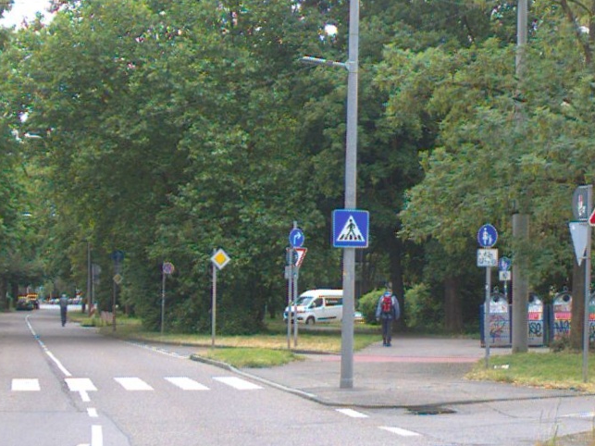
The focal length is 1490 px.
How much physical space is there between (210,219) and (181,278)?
8.87 ft

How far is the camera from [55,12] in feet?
220

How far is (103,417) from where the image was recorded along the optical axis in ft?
68.0

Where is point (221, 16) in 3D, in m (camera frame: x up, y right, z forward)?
(8.07, -3.06, 62.03)

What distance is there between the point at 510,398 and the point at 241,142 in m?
36.9

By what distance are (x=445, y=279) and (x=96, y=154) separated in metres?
15.3

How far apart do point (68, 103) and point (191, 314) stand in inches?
377

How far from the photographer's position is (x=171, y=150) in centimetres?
6265

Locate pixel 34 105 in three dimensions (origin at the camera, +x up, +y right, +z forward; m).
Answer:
(4.53, -10.67, 62.05)

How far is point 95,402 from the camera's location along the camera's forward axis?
77.6 ft

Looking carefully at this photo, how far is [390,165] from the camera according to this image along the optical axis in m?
58.2

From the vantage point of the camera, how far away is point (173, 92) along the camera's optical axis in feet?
199

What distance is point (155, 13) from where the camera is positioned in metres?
65.1

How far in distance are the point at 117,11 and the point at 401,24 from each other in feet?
37.8

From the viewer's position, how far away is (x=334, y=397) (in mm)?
23621

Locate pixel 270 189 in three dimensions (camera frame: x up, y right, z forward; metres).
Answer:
(1.45, -1.21, 68.20)

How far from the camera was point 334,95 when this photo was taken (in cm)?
5821

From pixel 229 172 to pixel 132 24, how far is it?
273 inches
